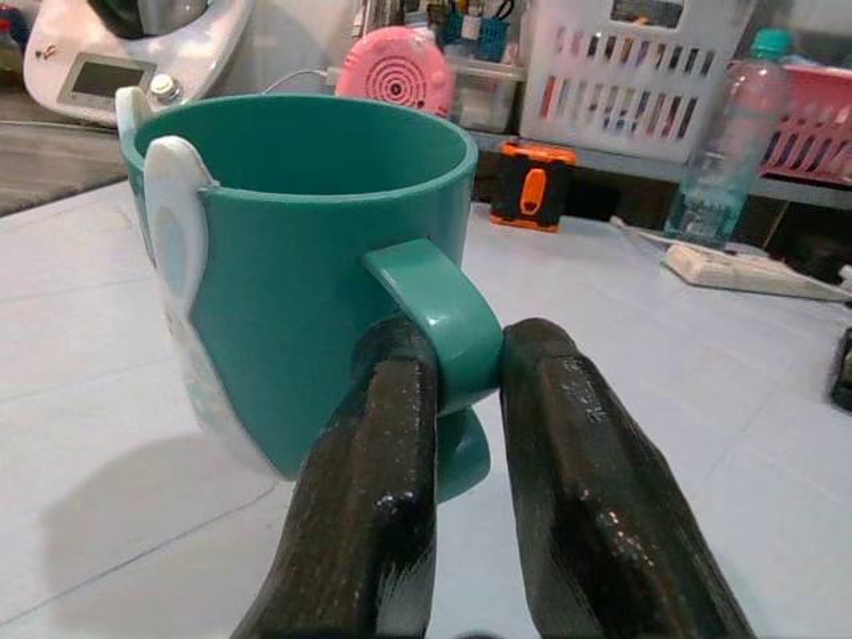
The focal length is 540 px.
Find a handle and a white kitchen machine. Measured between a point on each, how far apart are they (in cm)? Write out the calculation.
Handle: at (421, 278), depth ≈ 10.0 cm
White kitchen machine: at (93, 47), depth ≈ 78.9 cm
Difference across the image ≈ 62.4 cm
Depth difference = 78.9 - 10.0 = 68.9 cm
Total distance = sqrt(difference across the image^2 + depth difference^2) = sqrt(62.4^2 + 68.9^2) = 93.0 cm
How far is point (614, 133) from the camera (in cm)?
65.2
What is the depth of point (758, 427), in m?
0.301
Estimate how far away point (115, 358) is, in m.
0.270
